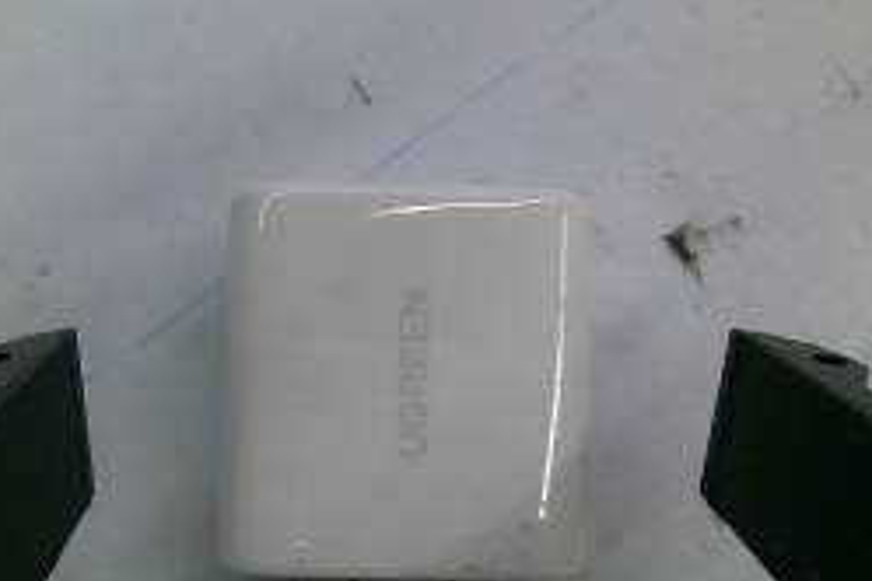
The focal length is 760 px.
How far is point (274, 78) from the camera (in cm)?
12.6
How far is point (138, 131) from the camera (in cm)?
12.5
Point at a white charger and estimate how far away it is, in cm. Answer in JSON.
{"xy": [400, 376], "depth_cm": 9.3}
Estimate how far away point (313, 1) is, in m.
0.128
